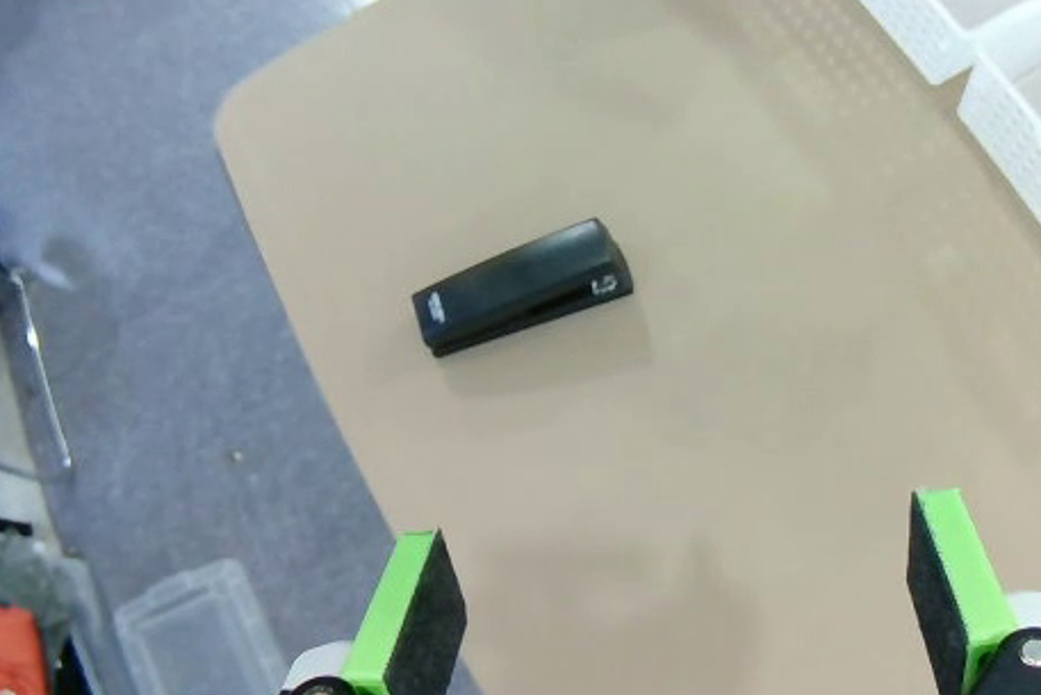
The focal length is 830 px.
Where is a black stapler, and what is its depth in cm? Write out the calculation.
Pixel: (572, 272)
Endpoints: (419, 320), (620, 253)
Span in the image = sqrt((620 - 419)^2 + (320 - 253)^2) = 212 px
Actual span: about 11.4 cm
Depth = focal length * actual span / span in the image = 830 * 11.4 / 212 = 44.6 cm
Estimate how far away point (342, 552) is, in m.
1.314
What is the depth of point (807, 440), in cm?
44.2
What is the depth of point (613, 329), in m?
0.466
